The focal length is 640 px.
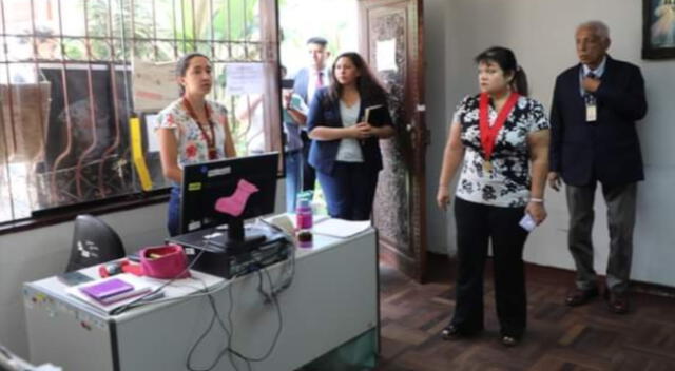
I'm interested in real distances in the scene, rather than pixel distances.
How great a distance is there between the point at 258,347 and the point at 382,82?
94.4 inches

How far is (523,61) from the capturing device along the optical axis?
404 centimetres

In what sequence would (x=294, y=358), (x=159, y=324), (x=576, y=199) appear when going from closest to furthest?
1. (x=159, y=324)
2. (x=294, y=358)
3. (x=576, y=199)

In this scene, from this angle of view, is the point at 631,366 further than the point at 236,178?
Yes

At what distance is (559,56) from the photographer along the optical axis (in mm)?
3881

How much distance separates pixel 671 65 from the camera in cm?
349

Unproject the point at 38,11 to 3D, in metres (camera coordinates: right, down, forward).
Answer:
(-1.25, -0.73, 2.66)

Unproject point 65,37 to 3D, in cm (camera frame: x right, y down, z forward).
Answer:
(-117, -64, 275)

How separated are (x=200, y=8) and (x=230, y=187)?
4.73 feet

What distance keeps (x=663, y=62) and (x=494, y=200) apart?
147 centimetres

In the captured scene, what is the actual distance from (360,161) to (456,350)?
1.25 metres

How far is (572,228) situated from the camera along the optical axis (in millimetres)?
3619

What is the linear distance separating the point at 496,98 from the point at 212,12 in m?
1.52

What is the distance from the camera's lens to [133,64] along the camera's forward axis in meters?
2.98

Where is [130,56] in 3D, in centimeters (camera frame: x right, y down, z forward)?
(-97, -60, 298)

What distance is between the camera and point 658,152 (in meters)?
3.59

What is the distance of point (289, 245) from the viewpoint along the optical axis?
7.89 feet

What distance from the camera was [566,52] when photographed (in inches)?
152

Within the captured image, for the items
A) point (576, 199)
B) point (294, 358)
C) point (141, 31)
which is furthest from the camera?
point (576, 199)

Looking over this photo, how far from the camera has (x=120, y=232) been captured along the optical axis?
2.91 m

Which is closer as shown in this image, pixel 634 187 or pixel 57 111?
pixel 57 111

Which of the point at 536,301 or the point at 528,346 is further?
the point at 536,301

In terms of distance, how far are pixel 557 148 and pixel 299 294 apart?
1925 millimetres
